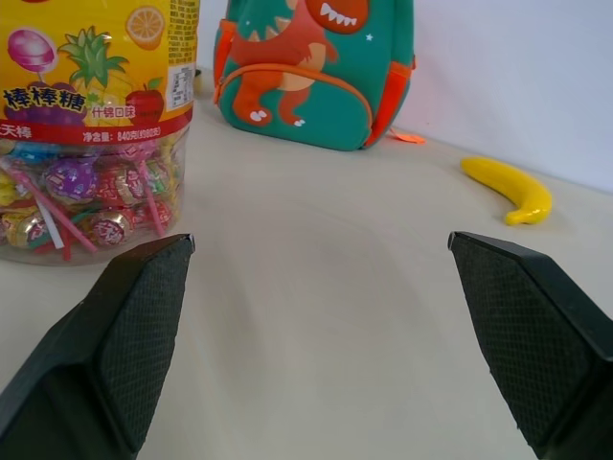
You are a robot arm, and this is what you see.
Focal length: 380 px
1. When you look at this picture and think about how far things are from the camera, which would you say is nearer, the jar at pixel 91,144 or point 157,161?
The jar at pixel 91,144.
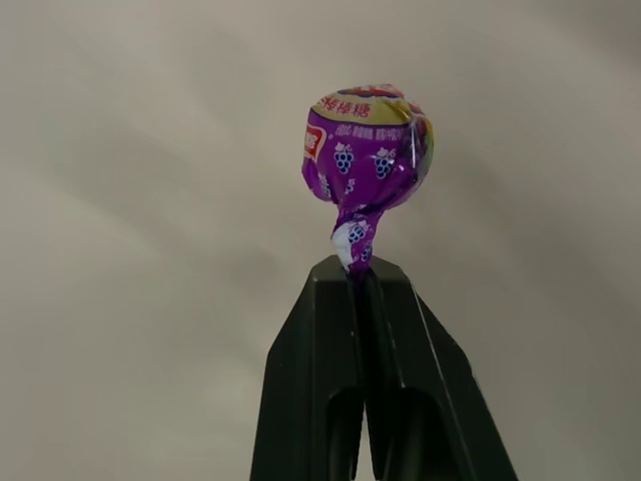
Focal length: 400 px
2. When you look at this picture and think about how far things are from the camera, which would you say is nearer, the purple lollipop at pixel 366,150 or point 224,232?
The purple lollipop at pixel 366,150.
